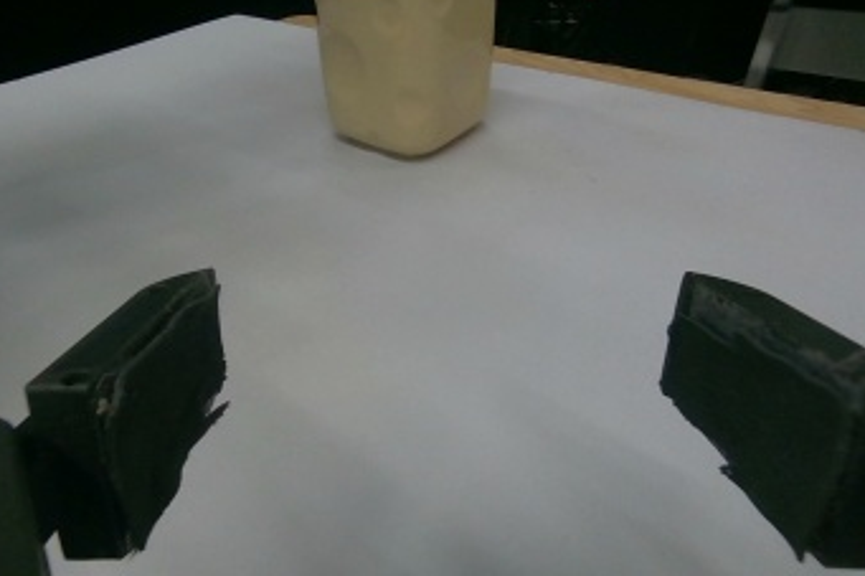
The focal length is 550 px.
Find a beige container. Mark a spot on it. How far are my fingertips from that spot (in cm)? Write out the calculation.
Where the fingertips would meet: at (430, 303), depth ≈ 11.2 cm
Beige container: at (404, 16), depth ≈ 27.0 cm
Forward = object depth - fingertip depth = 27.0 - 11.2 = 15.8 cm
Right of the fingertips ≈ 0.0 cm
Down from the fingertips ≈ -13.1 cm
Straight-line distance = √(forward² + right² + down²) = √(15.8² + 0.0² + (-13.1)²) = 20.5 cm
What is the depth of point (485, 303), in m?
0.23
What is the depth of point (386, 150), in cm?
33.8
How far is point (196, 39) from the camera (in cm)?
57.0
